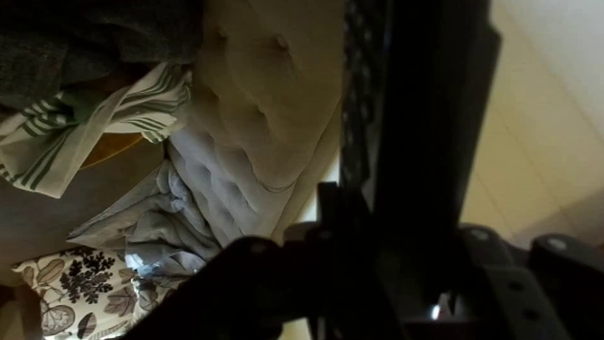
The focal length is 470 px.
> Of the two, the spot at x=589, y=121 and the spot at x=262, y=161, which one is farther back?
the spot at x=262, y=161
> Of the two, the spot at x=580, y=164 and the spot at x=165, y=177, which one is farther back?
the spot at x=165, y=177
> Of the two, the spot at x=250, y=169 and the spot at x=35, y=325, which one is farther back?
the spot at x=35, y=325
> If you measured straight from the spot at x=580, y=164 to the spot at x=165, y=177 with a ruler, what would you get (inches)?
around 42.4 inches
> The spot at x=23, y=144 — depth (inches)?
around 22.8 inches
